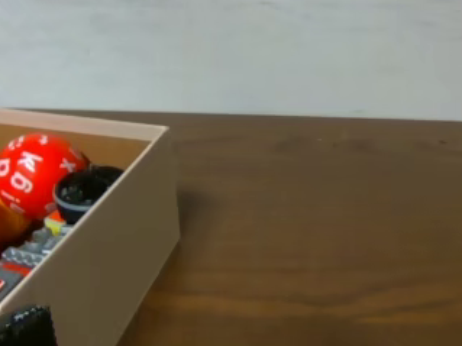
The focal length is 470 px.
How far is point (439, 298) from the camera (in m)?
0.34
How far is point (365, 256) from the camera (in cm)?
37.8
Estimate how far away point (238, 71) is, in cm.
59.8
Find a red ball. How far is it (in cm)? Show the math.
Pixel: (38, 158)
Opposite edges: (9, 205), (59, 139)
Apparent size = sqrt((59 - 9)^2 + (205 - 139)^2) = 83 px
Physical size ≈ 5.6 cm
Distance = focal length * physical size / apparent size = 470 * 5.6 / 83 = 31.7 cm
